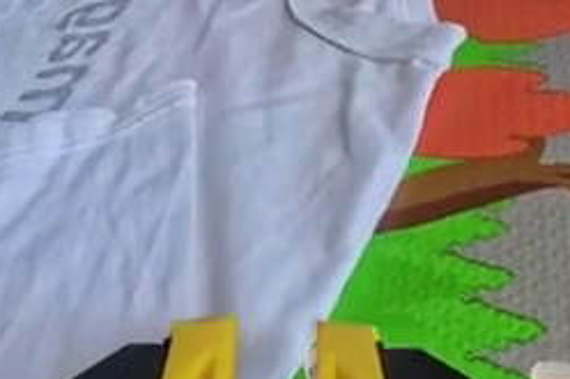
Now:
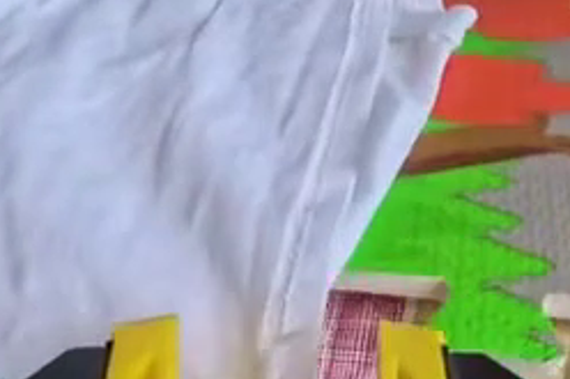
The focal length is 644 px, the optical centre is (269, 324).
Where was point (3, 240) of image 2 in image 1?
[12, 327]
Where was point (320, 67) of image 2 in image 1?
[306, 102]
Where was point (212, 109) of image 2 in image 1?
[199, 164]
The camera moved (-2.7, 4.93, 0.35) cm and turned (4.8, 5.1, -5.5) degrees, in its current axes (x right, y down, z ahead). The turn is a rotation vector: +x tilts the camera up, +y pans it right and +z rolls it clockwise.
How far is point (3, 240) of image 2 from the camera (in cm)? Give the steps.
In image 1: (12, 327)
Lens distortion: too large to triangulate
Depth by eye ≈ 26.9 cm
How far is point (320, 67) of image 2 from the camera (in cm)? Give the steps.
In image 1: (306, 102)
Lens distortion: too large to triangulate
Depth by eye ≈ 32.1 cm
